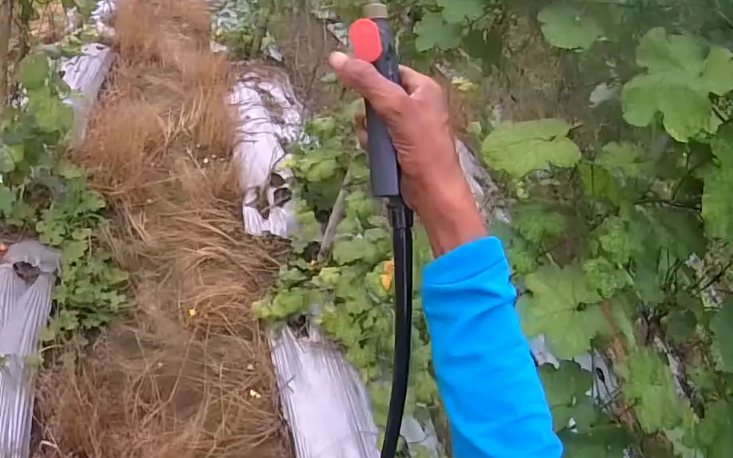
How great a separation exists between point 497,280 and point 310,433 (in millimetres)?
1427

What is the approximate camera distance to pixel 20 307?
1.40 meters

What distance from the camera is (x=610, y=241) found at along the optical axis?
0.86m

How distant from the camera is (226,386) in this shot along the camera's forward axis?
5.292 feet

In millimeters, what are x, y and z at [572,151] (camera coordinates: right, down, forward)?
(462, -182, 1008)

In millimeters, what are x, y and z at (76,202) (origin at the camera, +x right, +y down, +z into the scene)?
(-1263, -155, 1899)

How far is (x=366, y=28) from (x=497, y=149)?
2.705ft

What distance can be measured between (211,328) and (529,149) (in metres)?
1.36

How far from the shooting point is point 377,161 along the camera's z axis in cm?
37.0

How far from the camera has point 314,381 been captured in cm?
172.4

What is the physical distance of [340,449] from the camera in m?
1.51

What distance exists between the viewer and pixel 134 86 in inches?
117.94

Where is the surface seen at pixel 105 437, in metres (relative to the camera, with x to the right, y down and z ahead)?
(-0.713, 0.580, 1.131)

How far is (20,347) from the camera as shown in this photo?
1258 mm

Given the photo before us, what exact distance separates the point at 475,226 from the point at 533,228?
0.75m

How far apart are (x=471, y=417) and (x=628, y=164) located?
717 mm

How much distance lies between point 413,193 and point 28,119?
164.4 centimetres

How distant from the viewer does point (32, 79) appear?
134.9 centimetres
